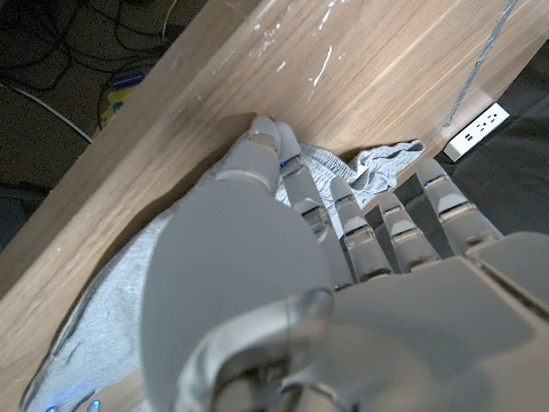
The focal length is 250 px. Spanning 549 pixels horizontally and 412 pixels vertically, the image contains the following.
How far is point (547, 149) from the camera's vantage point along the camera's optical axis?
0.584m

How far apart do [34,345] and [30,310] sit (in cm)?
5.5

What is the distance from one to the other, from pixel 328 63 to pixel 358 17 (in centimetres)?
2.5

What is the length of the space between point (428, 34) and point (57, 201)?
258 millimetres

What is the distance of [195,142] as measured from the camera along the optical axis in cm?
14.0

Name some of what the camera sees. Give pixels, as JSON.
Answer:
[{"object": "cloth", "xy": [125, 303]}]

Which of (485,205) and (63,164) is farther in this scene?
(63,164)

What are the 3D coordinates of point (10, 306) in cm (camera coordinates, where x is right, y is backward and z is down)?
(-14.5, -15.8, 5.2)

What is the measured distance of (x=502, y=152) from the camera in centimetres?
63.1

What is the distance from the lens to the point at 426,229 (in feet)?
2.261

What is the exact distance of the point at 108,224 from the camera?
0.151 m

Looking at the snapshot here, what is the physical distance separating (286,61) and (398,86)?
0.144 m

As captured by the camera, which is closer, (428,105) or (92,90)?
(428,105)

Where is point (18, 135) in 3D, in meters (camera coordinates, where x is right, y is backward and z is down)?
(-0.891, -1.026, -0.225)

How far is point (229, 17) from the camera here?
11.0cm

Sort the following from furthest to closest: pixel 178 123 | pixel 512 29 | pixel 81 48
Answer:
pixel 81 48
pixel 512 29
pixel 178 123

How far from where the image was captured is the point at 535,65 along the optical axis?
0.582 metres

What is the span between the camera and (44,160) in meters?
1.102
